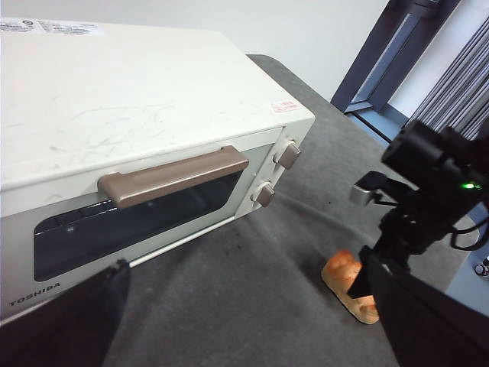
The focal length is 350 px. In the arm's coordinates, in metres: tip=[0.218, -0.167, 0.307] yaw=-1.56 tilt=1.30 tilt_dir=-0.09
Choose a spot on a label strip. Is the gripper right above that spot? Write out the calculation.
Label strip: pixel (50, 26)
Spot straight below the gripper: below the picture
Gap right in the picture ≈ -0.191 m
Gap up in the picture ≈ 0.289 m
Picture right, in the arm's axes = (cos(yaw), sin(yaw)) = (cos(-1.56), sin(-1.56)) = (0.011, -1.000)
Picture up, in the arm's axes = (-sin(yaw), cos(yaw)) = (1.000, 0.011)
Move = gap right · picture right + gap up · picture up = -0.191 · (0.011, -1.000) + 0.289 · (1.000, 0.011) = (0.287, 0.194) m
Goal = tip + move = (0.218, -0.167) + (0.287, 0.194) = (0.505, 0.027) m
Distance to move = √(0.287² + 0.194²) = 0.346 m
Lined up (within 0.02 m)? 0.346 ≥ 0.02, so no
